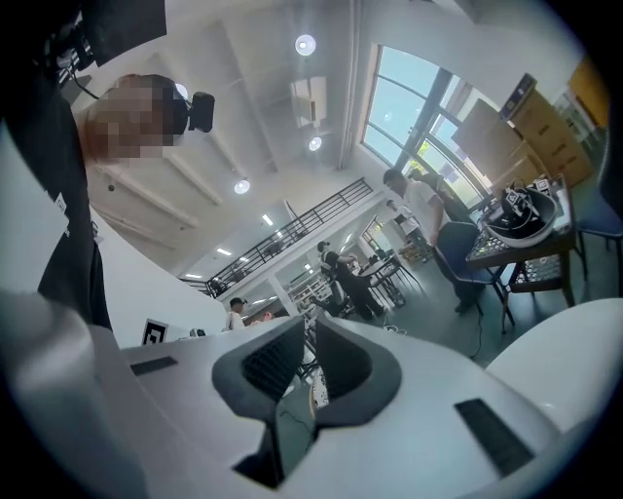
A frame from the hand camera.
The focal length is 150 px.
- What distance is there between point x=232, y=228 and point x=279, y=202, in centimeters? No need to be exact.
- 236 cm
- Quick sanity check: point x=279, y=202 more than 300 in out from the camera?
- no
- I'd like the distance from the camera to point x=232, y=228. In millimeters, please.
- 5838 mm
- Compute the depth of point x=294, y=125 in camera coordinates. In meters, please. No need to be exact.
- 4.30 m
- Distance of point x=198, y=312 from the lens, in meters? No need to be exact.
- 2.20 m
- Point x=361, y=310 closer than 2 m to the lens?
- no
